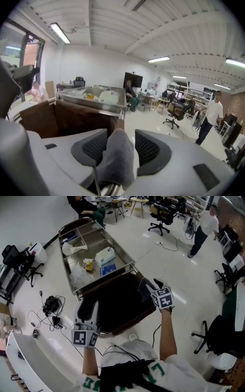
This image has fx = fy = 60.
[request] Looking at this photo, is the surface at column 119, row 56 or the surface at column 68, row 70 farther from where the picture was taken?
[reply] the surface at column 119, row 56
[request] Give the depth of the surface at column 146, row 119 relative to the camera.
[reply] 2.35 metres
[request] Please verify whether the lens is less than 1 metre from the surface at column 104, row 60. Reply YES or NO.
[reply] NO
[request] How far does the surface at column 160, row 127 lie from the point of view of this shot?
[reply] 1.94 metres
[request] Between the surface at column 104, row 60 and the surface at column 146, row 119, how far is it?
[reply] 3.42 metres
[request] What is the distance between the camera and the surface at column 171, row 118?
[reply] 2.60 metres
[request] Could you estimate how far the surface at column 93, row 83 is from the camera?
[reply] 2.95 metres
